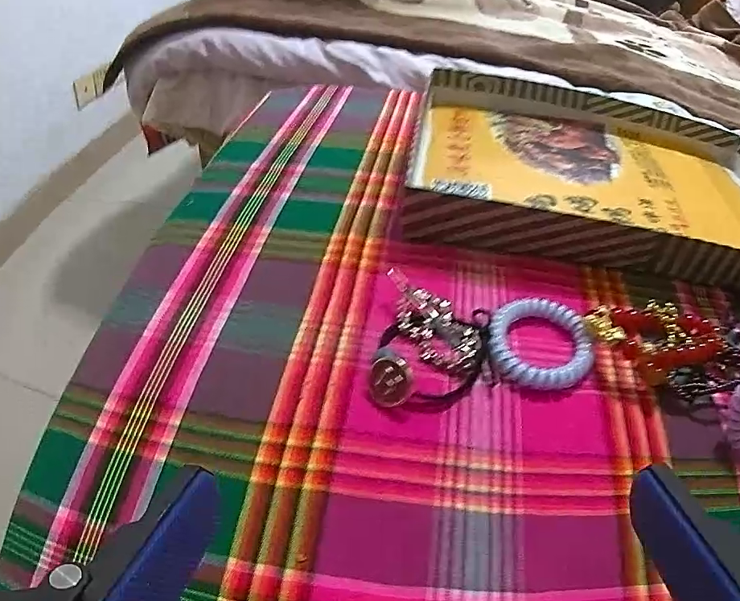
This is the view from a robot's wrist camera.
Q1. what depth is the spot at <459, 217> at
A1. Approx. 263 millimetres

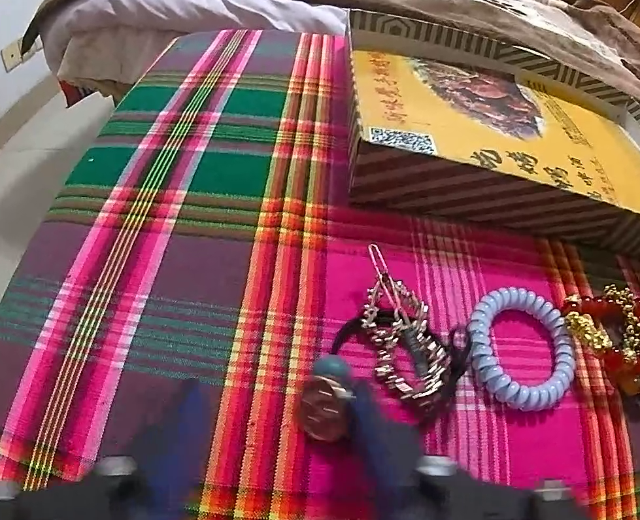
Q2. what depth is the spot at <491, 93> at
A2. Approx. 294 millimetres

